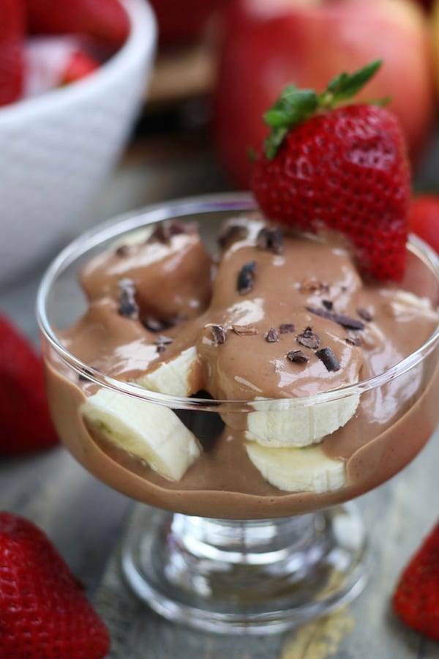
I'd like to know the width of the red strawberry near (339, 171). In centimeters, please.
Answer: Looks like 3.5 cm.
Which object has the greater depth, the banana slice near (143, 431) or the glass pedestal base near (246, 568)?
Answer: It would be the glass pedestal base.
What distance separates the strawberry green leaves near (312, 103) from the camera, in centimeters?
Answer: The camera is 29.9 cm from the strawberry green leaves near (312, 103).
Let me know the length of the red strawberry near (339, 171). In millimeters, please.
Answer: Probably 49 mm.
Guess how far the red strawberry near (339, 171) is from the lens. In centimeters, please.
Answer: Approximately 29.4 cm.
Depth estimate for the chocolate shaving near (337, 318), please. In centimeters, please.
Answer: Looks like 28.0 cm.
